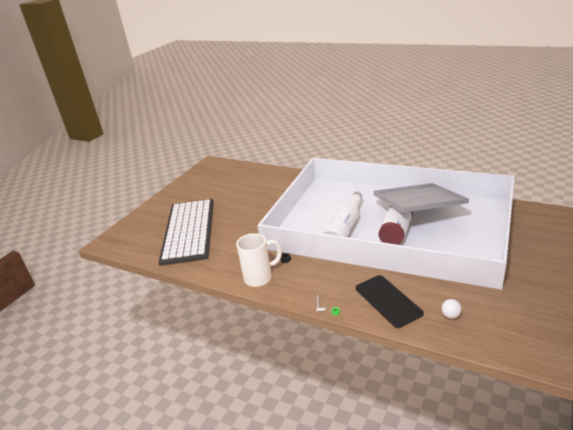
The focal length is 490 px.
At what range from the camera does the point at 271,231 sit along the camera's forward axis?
1268 millimetres

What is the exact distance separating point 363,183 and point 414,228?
288 millimetres

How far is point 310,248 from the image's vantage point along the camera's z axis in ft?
4.086

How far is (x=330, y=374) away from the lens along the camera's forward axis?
5.774ft

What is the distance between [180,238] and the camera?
4.502ft

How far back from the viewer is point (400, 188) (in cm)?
139.7

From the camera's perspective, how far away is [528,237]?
1.225 meters

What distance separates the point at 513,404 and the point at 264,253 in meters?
1.032

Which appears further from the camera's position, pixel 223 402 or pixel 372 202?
pixel 223 402

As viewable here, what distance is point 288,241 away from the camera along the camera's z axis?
1262mm

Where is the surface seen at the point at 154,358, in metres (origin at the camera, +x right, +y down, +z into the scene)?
(-0.512, 0.559, 1.922)

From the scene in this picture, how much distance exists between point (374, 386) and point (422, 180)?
0.744 metres

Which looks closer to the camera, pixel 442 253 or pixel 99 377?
pixel 442 253

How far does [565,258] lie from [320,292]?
0.585 metres

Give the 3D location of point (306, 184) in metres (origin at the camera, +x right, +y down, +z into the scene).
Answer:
(0.064, -0.095, 1.542)

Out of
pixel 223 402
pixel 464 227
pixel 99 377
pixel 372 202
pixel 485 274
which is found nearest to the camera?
pixel 485 274

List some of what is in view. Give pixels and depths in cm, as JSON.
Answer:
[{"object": "bottle", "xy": [395, 226], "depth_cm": 121.9}, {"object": "ball", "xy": [451, 309], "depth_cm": 100.3}, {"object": "keyboard", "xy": [188, 233], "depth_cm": 139.0}]

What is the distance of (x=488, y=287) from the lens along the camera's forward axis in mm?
1092
